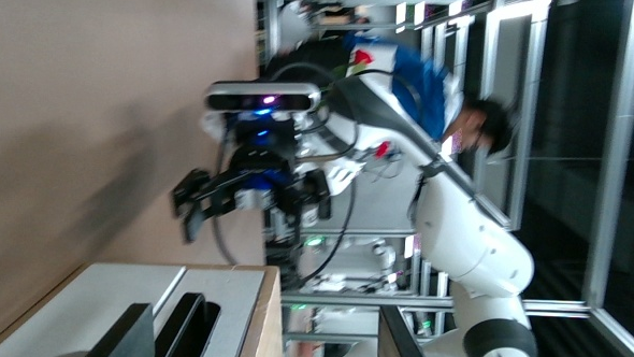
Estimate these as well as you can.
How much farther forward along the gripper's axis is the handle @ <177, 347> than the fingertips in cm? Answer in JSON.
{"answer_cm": 10.4}
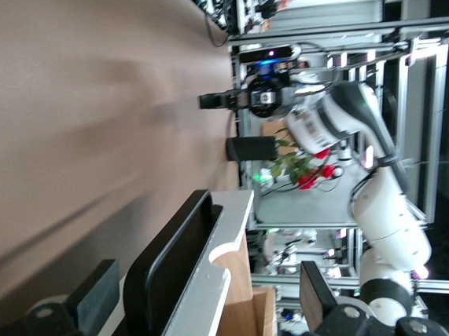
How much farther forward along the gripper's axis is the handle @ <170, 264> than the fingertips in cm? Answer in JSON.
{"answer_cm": 5.1}
